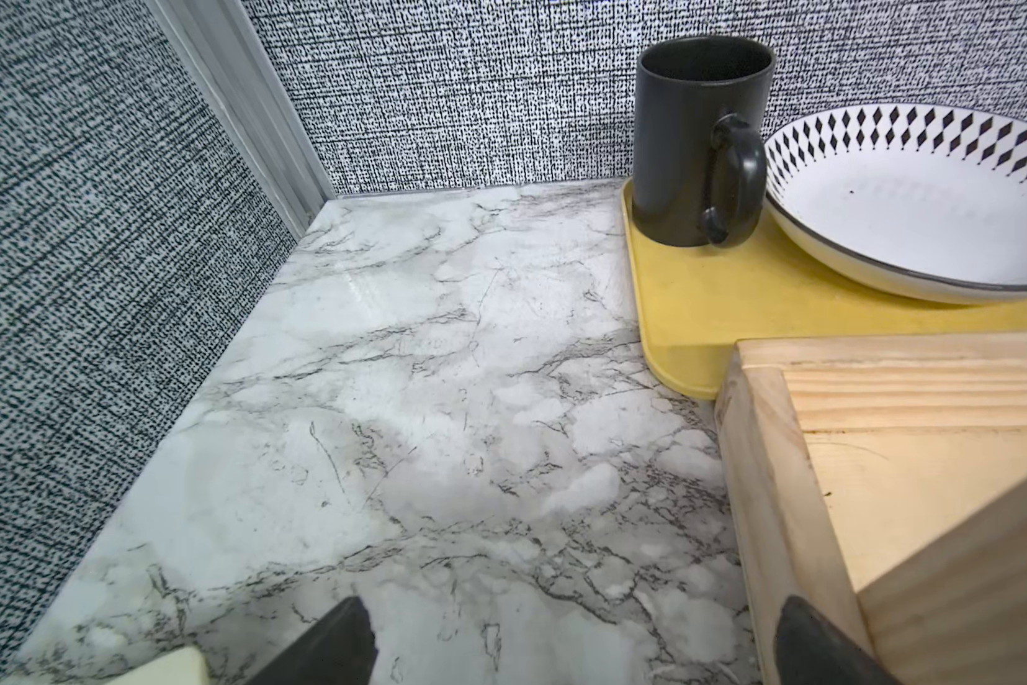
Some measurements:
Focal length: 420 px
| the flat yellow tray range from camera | 10 inches. |
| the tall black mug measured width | 3 inches. |
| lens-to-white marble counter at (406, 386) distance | 9 inches. |
